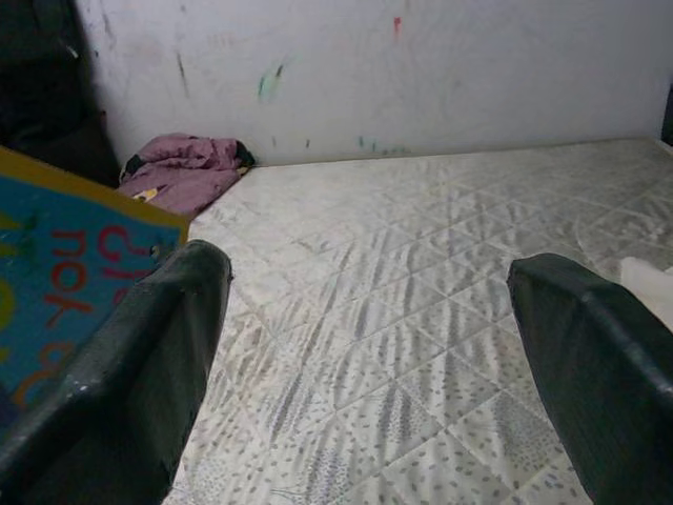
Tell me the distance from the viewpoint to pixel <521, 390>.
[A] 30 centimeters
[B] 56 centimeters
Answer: B
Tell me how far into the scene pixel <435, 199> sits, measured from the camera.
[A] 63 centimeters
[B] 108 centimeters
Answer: B
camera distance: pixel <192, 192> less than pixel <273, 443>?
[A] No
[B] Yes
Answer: A
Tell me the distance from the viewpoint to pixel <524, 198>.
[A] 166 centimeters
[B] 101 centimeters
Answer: B
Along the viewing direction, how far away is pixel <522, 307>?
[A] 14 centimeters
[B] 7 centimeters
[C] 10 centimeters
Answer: C
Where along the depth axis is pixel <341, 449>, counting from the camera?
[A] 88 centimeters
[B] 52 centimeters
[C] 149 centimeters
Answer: B
